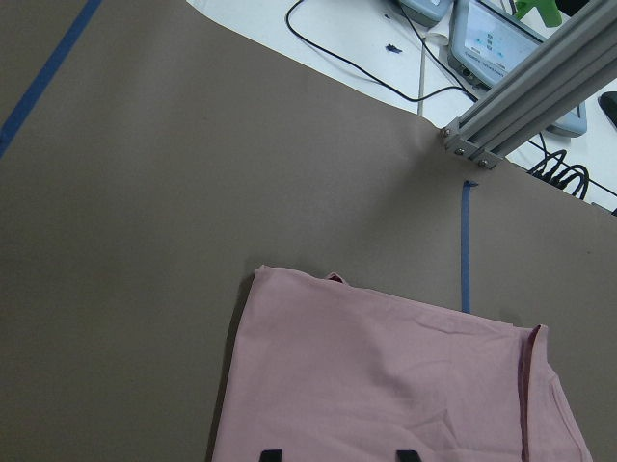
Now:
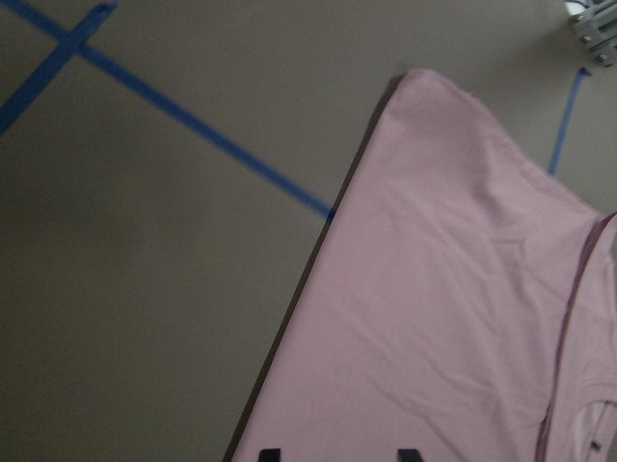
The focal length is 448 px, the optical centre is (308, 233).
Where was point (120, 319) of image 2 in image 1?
out of view
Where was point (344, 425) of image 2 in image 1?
out of view
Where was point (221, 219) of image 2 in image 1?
out of view
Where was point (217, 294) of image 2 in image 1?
out of view
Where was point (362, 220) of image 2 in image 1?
out of view
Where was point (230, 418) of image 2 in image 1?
out of view
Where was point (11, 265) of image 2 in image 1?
out of view
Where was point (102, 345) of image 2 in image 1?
out of view
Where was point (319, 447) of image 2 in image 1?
out of view
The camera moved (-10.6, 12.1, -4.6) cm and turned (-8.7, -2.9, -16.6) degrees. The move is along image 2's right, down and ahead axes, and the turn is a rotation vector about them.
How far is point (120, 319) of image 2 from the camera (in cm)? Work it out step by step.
Same point in image 1: out of view, so can't triangulate
Depth ≈ 26.2 cm
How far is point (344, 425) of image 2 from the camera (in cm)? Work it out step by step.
Same point in image 1: out of view, so can't triangulate
Depth ≈ 31.5 cm
